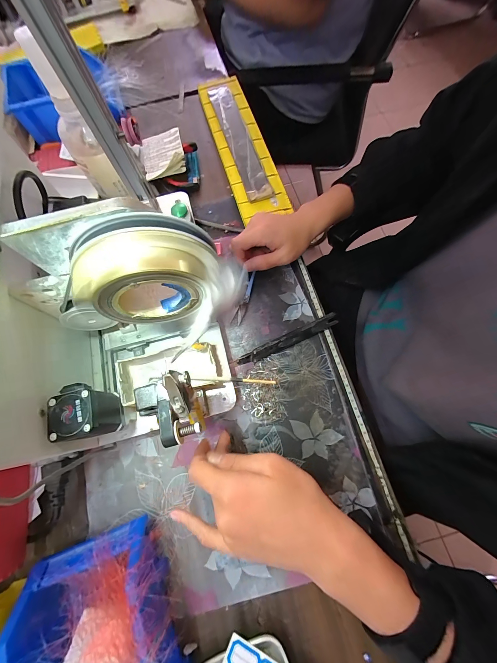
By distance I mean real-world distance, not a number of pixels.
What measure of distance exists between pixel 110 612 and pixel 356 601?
8.47 inches

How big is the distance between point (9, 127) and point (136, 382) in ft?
1.543

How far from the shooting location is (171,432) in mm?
214

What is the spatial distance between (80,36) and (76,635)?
83.2cm

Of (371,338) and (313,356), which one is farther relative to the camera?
(371,338)

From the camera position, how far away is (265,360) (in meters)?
0.360

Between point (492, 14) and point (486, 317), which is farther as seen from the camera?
point (492, 14)

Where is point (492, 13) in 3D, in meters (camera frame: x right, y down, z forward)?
(1.301, -1.696, 1.413)

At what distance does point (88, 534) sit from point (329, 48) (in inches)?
38.79

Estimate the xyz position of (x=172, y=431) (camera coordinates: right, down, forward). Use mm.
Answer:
(-61, 81, 215)

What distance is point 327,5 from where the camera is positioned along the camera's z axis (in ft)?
1.692

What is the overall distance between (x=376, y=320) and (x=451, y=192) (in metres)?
0.213

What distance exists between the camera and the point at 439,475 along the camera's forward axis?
11.62 inches

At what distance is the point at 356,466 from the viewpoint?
1.046 ft

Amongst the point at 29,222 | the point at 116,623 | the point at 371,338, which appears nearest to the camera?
the point at 29,222

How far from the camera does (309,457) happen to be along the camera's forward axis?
12.69 inches

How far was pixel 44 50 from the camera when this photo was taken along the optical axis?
0.720 ft

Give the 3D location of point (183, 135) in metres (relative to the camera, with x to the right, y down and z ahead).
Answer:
(-0.117, -0.350, 0.474)

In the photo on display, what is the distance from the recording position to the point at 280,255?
0.361 m

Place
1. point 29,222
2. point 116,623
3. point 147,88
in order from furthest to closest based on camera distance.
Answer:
point 147,88 → point 116,623 → point 29,222

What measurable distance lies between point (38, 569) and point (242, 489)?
0.247 metres

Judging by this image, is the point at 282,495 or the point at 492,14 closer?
the point at 282,495

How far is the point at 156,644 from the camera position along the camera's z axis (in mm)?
218
